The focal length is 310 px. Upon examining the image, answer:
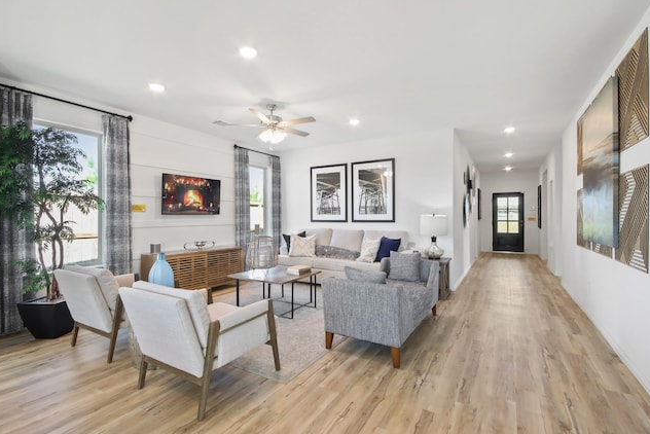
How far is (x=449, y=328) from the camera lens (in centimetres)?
362

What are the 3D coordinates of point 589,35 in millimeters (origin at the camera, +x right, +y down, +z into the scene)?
(2190, -1502, 2586)

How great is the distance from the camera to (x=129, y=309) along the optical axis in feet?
7.29

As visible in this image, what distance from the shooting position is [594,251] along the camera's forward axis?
144 inches

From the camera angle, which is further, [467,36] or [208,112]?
[208,112]

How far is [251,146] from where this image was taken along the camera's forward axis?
21.4 feet

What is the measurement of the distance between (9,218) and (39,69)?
1593mm

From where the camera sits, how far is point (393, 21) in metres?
2.37

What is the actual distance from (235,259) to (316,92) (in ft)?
11.1

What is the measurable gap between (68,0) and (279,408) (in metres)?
3.18

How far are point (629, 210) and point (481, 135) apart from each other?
11.2 feet

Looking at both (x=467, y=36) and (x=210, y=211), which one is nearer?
(x=467, y=36)

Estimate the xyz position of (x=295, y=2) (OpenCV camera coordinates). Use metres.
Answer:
(-0.20, -1.49, 2.17)

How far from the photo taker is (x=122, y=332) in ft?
11.3

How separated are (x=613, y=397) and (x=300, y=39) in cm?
362

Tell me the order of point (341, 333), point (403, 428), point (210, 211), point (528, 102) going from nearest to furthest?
1. point (403, 428)
2. point (341, 333)
3. point (528, 102)
4. point (210, 211)

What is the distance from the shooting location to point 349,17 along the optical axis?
7.66 feet

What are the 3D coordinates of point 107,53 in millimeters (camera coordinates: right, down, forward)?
(-1997, -1497, 2853)

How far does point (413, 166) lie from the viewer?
5.68 meters

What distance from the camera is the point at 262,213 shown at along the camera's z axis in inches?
273

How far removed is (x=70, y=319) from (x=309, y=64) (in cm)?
375

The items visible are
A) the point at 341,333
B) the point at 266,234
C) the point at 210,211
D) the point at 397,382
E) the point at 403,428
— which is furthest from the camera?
the point at 266,234

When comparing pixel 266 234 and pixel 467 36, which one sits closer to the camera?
pixel 467 36
